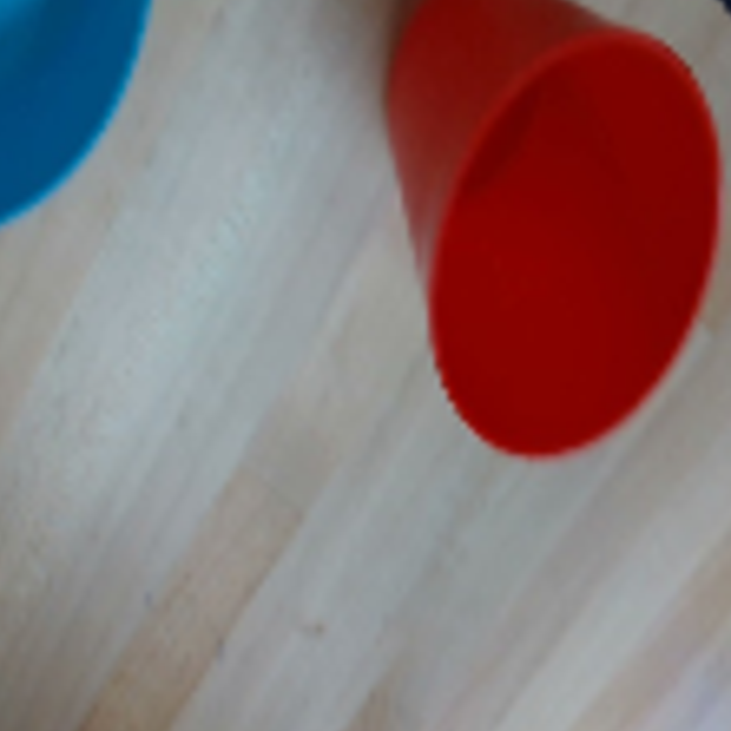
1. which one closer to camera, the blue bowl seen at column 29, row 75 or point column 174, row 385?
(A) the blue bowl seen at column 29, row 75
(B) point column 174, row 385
(A) the blue bowl seen at column 29, row 75
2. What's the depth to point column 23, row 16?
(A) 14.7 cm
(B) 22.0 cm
(B) 22.0 cm
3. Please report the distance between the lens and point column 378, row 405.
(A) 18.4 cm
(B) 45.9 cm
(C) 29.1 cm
(C) 29.1 cm
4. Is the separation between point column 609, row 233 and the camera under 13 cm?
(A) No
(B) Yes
(A) No
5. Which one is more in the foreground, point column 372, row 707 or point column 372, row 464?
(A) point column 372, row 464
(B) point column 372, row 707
(A) point column 372, row 464
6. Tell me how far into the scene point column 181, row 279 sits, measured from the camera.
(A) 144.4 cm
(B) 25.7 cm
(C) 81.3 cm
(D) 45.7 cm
(B) 25.7 cm
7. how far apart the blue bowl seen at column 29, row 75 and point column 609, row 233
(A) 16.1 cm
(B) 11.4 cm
(A) 16.1 cm
